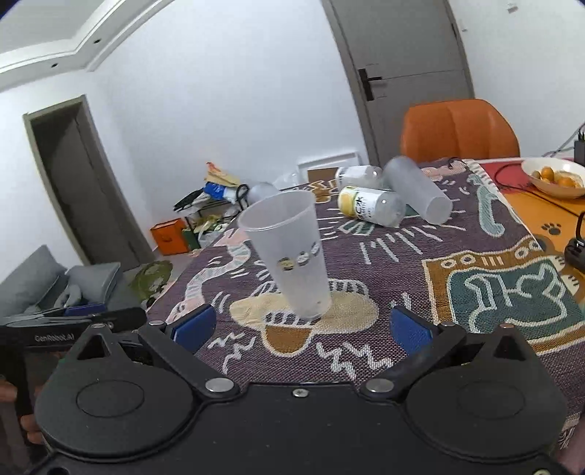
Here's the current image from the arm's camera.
For which would a laser rangefinder at the camera measure a shorter light flight time: the cup or the bottle seen at x=384, y=208?
A: the cup B: the bottle
A
Would choosing the cup be an error if the request was for whichever of the cup and the bottle seen at x=384, y=208 is further left in the image?
A: yes B: no
B
In a mirror-image copy of this picture, where would the cup be relative to the bottle seen at x=384, y=208: left or right?
A: right B: left
A
Using a camera frame where z increases straight out from the lens, is the z value of the bottle seen at x=384, y=208 smaller than that of the cup?
A: no B: yes
A
